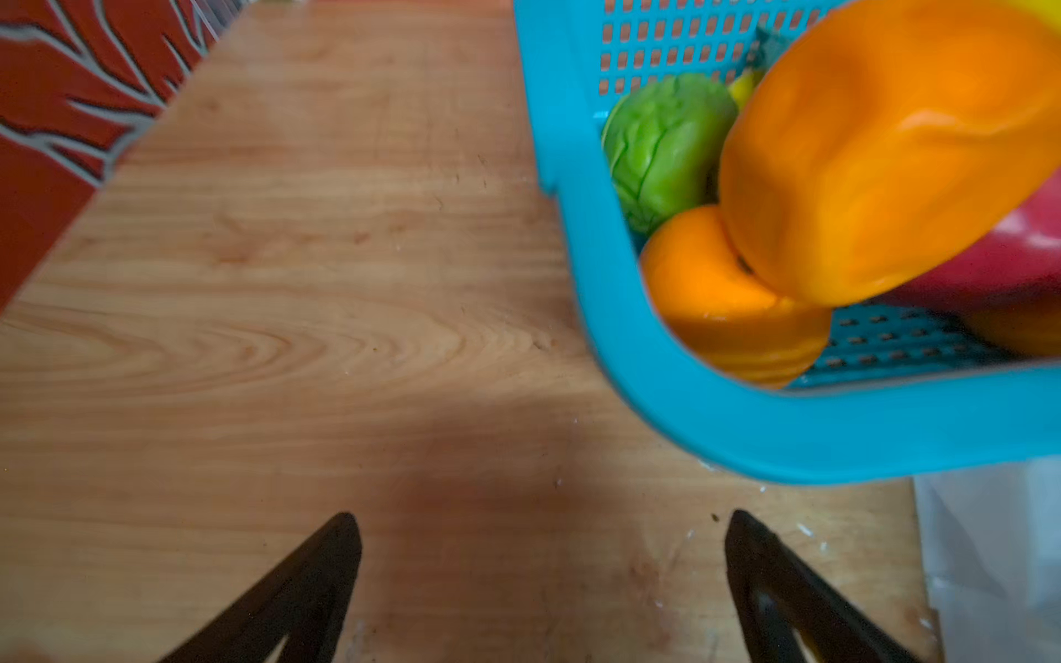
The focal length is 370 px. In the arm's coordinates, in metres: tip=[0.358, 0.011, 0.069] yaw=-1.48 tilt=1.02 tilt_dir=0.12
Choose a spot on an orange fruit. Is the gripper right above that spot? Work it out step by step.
Orange fruit: pixel (760, 335)
Where the gripper would land: (540, 544)
Offset right in the image ≈ 0.076 m
Offset up in the image ≈ 0.055 m
Image right, in the arm's axes = (cos(yaw), sin(yaw)) = (cos(-1.48), sin(-1.48)) = (0.091, -0.996)
Image up, in the arm's axes = (-sin(yaw), cos(yaw)) = (0.996, 0.091)
Move = offset right × image right + offset up × image up = 0.076 × (0.091, -0.996) + 0.055 × (0.996, 0.091) = (0.062, -0.071) m
Goal = tip + move = (0.358, 0.011) + (0.062, -0.071) = (0.420, -0.060) m
Distance to move = √(0.062² + (-0.071)²) = 0.094 m
Lined up (within 0.02 m)? 0.094 ≥ 0.02, so no
